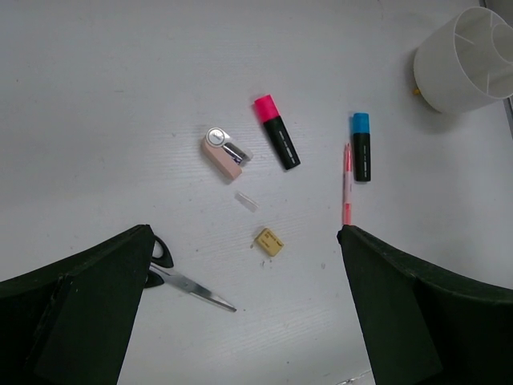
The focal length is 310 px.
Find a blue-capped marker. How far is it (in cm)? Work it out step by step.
Location: (361, 132)
Edges: (360, 113), (362, 181)
Apparent span = √((362 - 360)² + (181 - 113)²) = 68 px
True span ≈ 10.5 cm
Depth = focal length × true span / apparent span = 310 × 10.5 / 68 = 47.9 cm
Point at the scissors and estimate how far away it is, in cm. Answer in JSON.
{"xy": [159, 276], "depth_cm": 36.3}
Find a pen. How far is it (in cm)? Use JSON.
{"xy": [348, 162], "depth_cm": 47.3}
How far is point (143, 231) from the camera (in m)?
0.140
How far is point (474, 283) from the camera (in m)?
0.079
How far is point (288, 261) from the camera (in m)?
0.424
